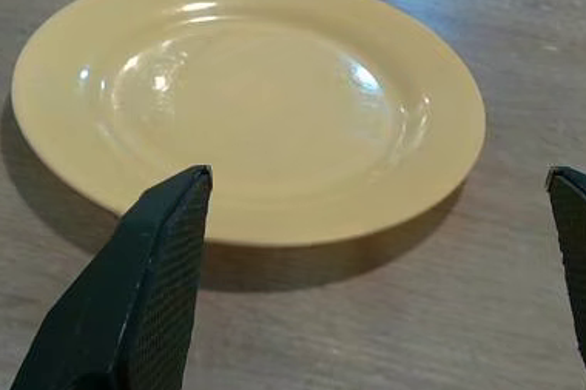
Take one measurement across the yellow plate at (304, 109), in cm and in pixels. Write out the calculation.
True span: about 19.2 cm
Edges: (12, 95), (485, 119)
Apparent span = sqrt((485 - 12)^2 + (119 - 95)^2) = 474 px
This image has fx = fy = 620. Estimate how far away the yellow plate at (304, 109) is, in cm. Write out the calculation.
Depth = focal length * true span / apparent span = 620 * 19.2 / 474 = 25.1 cm
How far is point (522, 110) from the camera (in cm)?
32.2
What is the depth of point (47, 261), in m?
0.202
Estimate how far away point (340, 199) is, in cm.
22.3
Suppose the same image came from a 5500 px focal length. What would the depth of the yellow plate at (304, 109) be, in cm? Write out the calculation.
Depth = focal length * true span / apparent span = 5500 * 19.2 / 474 = 222.8 cm
